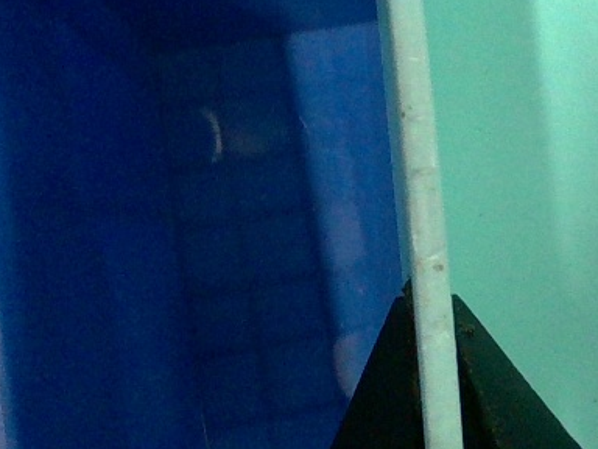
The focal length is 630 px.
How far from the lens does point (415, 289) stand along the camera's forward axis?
0.08 meters

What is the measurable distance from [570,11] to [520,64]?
0.067 ft

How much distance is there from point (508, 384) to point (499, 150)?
0.331ft

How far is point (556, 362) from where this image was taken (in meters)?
0.17

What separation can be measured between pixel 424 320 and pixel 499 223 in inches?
3.83

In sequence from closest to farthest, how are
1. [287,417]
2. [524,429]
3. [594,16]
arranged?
[524,429]
[594,16]
[287,417]

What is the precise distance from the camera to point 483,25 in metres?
0.16

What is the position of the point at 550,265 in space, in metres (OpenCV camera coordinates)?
(0.068, 0.011, 0.165)

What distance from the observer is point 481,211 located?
0.17 meters

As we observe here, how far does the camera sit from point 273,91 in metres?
0.32

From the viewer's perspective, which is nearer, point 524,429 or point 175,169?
point 524,429

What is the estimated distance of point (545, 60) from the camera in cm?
16.3

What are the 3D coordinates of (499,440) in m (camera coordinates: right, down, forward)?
(0.022, 0.024, 0.070)

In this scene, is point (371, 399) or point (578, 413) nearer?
point (371, 399)

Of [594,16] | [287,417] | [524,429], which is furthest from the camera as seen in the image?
[287,417]

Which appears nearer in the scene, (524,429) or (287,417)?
(524,429)

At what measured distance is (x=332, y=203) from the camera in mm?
313

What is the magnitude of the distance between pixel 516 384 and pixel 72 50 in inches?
7.75

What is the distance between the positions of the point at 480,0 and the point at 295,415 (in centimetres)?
22.0

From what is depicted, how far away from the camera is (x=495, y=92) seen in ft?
0.54

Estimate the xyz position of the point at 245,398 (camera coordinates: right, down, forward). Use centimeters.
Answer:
(-2.5, 8.4, 31.8)

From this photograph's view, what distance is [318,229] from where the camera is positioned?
0.31 m
